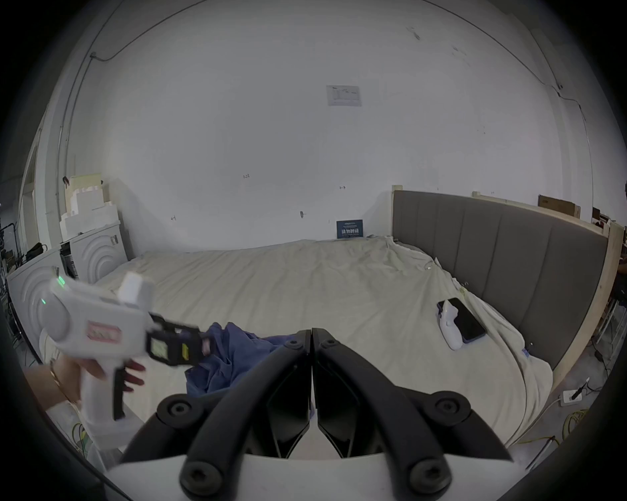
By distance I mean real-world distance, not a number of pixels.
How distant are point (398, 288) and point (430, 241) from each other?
0.301 meters

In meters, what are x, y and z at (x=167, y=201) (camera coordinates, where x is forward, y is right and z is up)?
(1.115, -1.098, 0.367)

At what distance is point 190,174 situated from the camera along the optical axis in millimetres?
1069

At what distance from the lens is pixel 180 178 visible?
3.510 ft

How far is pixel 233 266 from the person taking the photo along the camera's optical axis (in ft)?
2.841

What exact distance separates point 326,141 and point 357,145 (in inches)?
7.82

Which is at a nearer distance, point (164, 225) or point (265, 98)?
point (265, 98)

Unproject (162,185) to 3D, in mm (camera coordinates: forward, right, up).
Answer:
(1074, -1137, 487)

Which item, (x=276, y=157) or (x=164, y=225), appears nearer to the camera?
(x=276, y=157)

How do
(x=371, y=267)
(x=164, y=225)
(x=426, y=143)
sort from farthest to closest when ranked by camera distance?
(x=164, y=225) → (x=426, y=143) → (x=371, y=267)

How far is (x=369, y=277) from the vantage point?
0.661m

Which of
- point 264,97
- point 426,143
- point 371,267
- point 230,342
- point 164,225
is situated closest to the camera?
point 230,342

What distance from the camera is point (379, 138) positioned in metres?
1.044

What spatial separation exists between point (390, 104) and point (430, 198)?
2.695 ft

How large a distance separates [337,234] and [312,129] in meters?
0.709

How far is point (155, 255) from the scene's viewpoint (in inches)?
43.81

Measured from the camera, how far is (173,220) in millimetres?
1164

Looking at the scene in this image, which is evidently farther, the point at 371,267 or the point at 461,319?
the point at 371,267

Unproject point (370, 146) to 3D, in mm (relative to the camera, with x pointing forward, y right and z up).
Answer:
(1062, 368, 671)

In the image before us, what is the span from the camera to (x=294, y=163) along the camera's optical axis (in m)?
1.091

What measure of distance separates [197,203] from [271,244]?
0.609m

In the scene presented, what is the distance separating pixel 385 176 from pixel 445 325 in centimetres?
103.1

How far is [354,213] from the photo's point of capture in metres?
1.202
